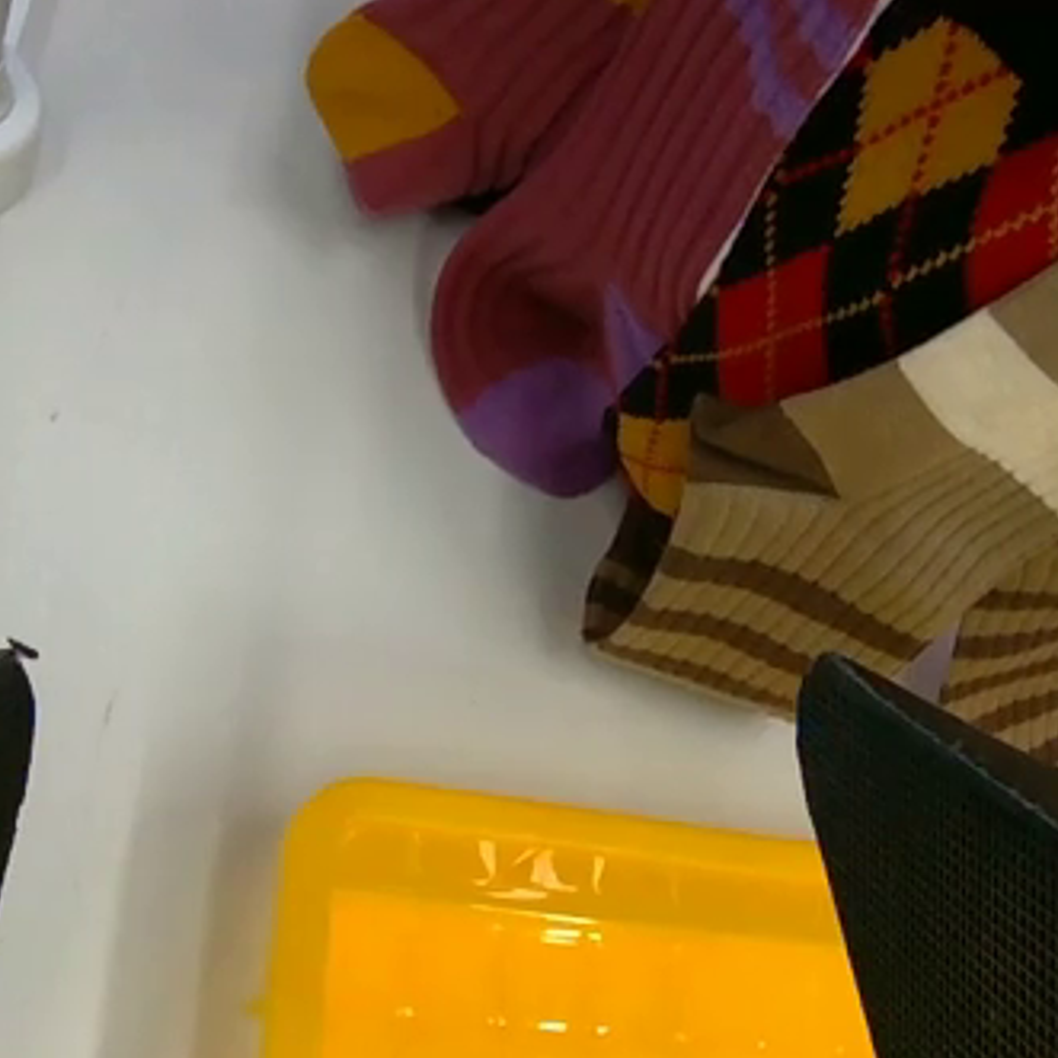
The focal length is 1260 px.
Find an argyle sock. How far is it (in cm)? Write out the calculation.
Pixel: (1002, 116)
Edges: (839, 82), (1000, 297)
Span in pixels = √((1000 - 839)² + (297 - 82)²) = 269 px
True span ≈ 5.6 cm
Distance = focal length · true span / span in pixels = 1260 · 5.6 / 269 = 26.2 cm
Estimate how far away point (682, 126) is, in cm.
29.8
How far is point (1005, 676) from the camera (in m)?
0.395
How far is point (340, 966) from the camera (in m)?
0.331
